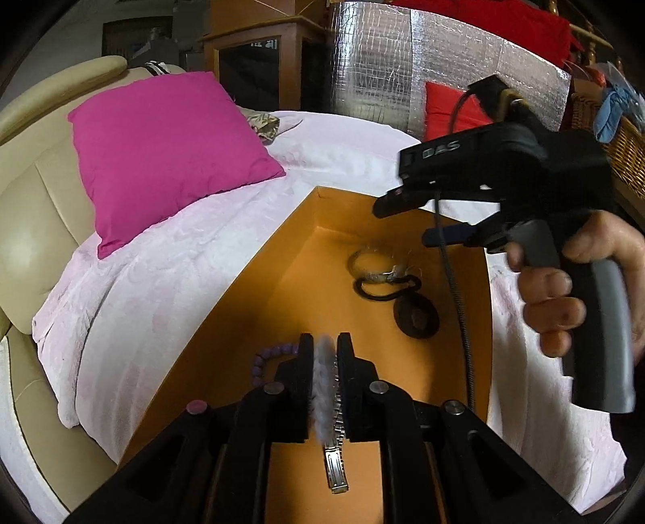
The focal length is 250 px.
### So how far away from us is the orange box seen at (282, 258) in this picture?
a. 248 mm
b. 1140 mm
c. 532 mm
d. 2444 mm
a

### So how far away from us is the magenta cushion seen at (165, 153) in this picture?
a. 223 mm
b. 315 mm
b

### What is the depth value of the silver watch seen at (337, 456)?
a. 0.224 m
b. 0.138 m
b

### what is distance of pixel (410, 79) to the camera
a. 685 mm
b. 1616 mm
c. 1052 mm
a

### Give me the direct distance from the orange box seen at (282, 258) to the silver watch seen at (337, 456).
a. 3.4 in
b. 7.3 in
b

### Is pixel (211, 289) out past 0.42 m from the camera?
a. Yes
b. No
b

